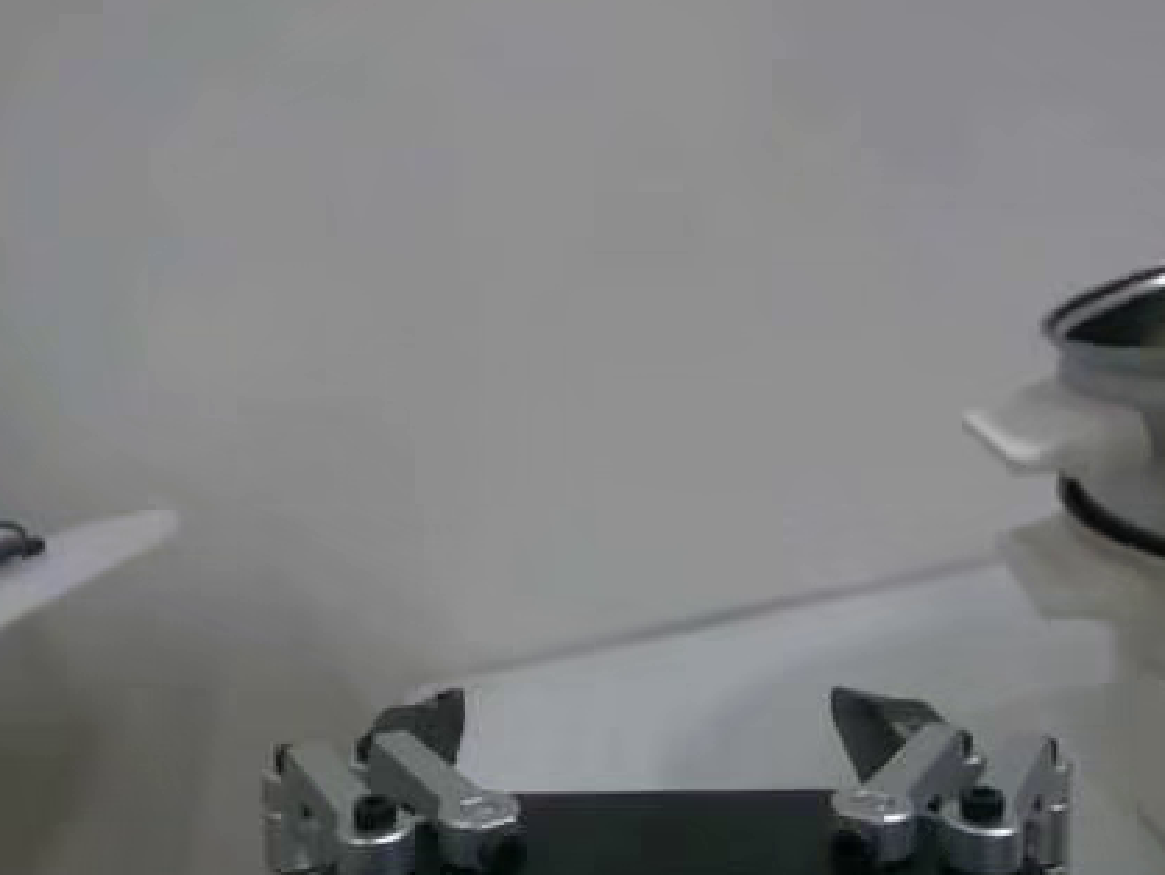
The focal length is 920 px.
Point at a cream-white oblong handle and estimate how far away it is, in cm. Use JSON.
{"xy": [1060, 433], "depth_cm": 32.7}
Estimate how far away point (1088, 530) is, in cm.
35.7
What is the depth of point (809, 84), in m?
0.624
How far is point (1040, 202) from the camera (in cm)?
63.5
